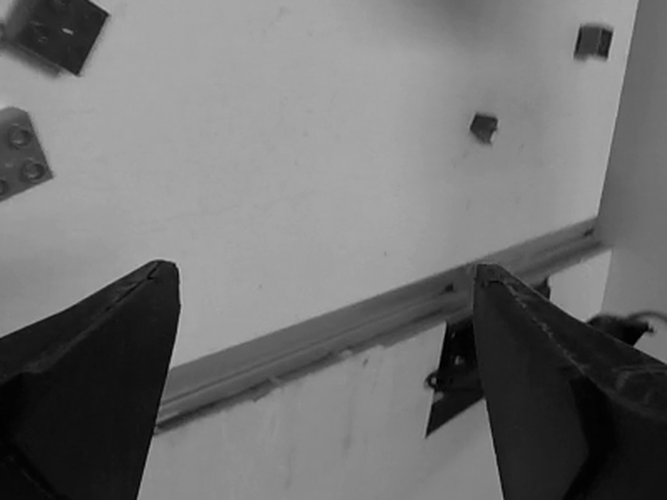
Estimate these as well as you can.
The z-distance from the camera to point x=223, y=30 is fourteen inches.
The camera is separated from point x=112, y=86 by twelve inches.
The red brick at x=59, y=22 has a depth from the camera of eleven inches.
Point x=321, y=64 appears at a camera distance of sixteen inches.
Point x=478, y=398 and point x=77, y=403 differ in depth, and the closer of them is point x=77, y=403.
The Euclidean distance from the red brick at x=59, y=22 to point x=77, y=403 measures nine inches.
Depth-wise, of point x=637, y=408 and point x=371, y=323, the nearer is point x=637, y=408.
